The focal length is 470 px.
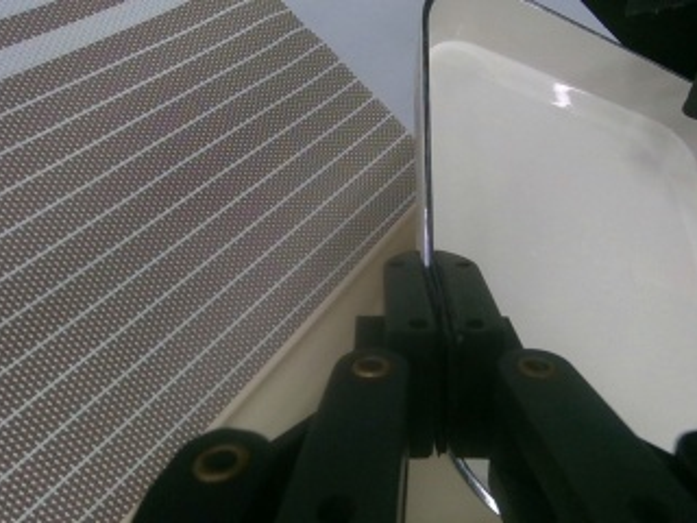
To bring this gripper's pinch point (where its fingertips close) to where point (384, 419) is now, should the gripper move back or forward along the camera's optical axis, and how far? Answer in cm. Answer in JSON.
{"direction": "back", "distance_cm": 5.1}

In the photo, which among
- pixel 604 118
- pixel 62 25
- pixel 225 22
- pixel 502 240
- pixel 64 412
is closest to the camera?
pixel 502 240

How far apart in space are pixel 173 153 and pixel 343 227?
7.8cm

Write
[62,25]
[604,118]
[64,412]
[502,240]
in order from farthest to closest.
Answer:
[62,25] → [604,118] → [64,412] → [502,240]

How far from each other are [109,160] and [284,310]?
3.54 inches

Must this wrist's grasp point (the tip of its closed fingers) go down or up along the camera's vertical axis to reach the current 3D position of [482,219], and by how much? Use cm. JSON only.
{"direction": "up", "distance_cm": 2.0}

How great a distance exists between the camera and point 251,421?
174 millimetres

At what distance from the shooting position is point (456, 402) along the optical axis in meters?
0.077

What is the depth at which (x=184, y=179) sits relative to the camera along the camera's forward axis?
199 mm

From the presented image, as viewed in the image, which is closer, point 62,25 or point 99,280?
point 99,280

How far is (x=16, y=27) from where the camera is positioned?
19.5 centimetres

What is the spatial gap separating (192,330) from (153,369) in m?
0.019

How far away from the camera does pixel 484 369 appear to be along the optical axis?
0.075m

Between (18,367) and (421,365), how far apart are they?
144 mm

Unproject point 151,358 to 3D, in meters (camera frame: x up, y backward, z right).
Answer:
(-0.035, -0.173, -0.070)

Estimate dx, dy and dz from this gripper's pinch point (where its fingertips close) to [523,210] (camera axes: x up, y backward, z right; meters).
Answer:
(0.024, -0.034, 0.038)

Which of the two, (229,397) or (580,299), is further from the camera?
(229,397)

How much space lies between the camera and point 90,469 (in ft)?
0.514

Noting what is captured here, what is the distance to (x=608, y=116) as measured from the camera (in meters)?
0.180

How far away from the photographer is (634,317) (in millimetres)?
156

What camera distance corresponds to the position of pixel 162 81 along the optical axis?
210 millimetres

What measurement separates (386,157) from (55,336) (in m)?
0.160

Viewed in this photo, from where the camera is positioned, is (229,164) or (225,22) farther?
(225,22)

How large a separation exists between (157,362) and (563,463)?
15.4 cm

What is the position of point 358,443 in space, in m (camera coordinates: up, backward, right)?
(-0.022, -0.057, 0.001)

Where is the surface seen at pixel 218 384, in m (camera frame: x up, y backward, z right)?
(-0.046, -0.178, -0.048)

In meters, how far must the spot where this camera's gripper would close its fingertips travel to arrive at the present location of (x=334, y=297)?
0.086
